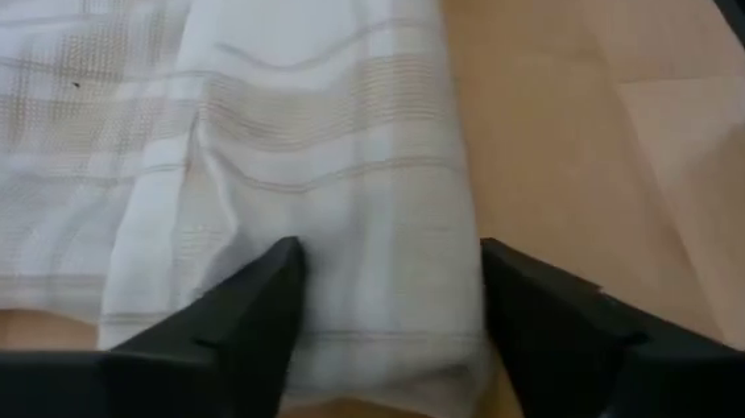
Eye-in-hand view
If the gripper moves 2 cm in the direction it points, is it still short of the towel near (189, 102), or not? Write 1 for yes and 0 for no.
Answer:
1
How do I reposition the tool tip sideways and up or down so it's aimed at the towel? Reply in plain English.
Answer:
Correction is 6.0 cm to the left and 3.6 cm up.
